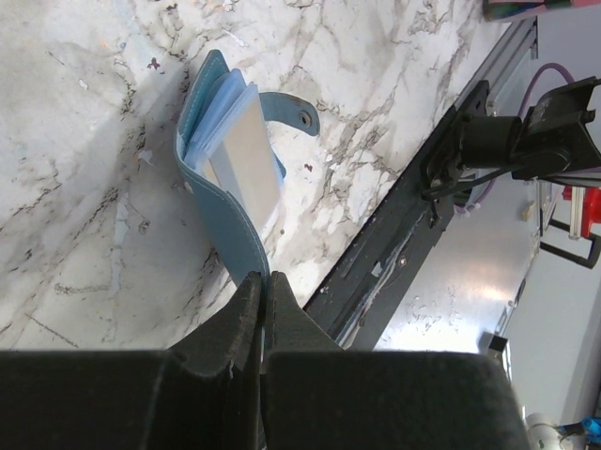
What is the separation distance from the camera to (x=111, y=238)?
20.1 centimetres

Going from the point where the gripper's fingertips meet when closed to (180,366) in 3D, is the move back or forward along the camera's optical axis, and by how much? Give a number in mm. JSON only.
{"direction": "back", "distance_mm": 111}

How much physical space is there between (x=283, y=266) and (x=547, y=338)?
2443mm

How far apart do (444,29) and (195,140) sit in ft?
1.207

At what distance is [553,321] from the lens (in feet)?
7.549

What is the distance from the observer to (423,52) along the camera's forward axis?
0.415 meters

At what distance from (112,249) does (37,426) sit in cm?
18.9

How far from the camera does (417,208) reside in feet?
1.502

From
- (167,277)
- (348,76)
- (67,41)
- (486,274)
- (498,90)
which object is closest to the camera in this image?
(67,41)

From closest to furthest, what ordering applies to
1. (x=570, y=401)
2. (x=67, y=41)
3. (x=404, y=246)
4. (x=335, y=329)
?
(x=67, y=41) → (x=335, y=329) → (x=404, y=246) → (x=570, y=401)

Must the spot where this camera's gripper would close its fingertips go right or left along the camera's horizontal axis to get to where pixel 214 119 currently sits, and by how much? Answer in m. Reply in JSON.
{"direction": "left", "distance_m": 0.029}

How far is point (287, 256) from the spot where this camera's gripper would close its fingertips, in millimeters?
158

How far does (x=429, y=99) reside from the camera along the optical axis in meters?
0.441

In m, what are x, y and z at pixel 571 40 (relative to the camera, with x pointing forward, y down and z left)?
(0.646, -0.288, -0.423)

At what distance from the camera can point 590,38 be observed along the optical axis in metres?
0.630

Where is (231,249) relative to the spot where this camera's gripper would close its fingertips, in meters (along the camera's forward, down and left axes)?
(0.029, -0.010, 0.018)

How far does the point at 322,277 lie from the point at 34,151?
23.2cm

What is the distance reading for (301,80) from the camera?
288 mm

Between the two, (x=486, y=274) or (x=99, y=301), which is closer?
(x=99, y=301)

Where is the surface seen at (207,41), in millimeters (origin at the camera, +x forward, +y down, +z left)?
(225, -102, 52)

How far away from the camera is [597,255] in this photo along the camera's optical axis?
1520mm

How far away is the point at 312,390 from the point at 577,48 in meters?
0.808

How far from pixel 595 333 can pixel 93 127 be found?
8.680 feet

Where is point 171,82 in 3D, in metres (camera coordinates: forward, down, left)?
(0.213, -0.076, 0.068)

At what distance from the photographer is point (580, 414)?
1917 millimetres

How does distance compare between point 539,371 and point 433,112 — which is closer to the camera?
point 433,112

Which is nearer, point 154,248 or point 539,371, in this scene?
point 154,248
